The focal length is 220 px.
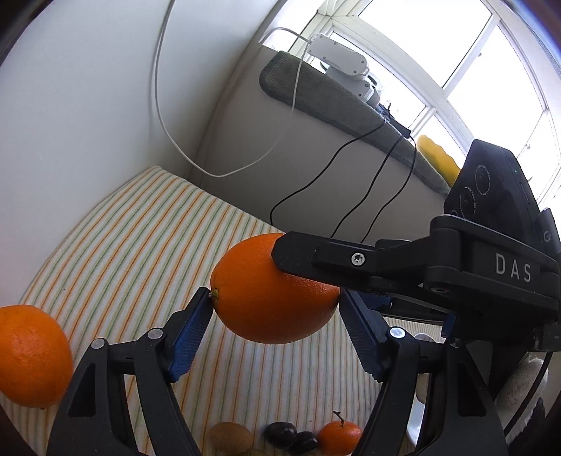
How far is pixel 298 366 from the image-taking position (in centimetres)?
15.5

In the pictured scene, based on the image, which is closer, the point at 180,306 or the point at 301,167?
the point at 180,306

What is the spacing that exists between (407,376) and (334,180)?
341 mm

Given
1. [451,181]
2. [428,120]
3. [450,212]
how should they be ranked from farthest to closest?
1. [428,120]
2. [451,181]
3. [450,212]

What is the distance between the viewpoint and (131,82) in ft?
0.348

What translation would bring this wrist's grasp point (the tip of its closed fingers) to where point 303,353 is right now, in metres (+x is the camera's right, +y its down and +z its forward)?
(0.024, 0.071, 0.036)

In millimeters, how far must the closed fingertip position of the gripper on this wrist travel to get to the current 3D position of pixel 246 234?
106

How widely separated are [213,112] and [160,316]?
1.078ft

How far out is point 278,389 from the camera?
134 mm

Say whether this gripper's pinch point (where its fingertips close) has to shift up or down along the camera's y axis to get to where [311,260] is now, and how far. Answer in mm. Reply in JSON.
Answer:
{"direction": "up", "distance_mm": 24}

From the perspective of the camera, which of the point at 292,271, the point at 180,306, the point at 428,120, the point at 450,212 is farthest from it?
the point at 428,120

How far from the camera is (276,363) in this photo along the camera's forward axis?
149 millimetres

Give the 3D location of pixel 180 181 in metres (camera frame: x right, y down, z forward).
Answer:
(-0.110, -0.058, 0.224)

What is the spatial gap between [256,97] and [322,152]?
14.2cm

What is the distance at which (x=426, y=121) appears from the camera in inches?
32.37

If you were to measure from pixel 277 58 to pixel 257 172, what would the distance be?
7.99 inches

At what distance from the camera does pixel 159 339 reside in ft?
0.214

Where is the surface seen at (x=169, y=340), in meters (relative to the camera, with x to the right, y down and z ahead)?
(-0.040, 0.041, 0.066)

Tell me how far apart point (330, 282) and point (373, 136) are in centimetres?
31.8

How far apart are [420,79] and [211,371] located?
126.2 centimetres

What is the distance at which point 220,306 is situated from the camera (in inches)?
4.00

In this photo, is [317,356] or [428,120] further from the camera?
[428,120]

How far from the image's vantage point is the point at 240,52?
0.241 metres

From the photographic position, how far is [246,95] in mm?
296

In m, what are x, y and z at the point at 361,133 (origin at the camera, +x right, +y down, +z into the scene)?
(0.138, -0.160, 0.304)

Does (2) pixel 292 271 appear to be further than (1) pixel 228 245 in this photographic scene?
No

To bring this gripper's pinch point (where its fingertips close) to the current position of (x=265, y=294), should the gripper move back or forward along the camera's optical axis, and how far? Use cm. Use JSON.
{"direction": "back", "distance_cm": 3.7}
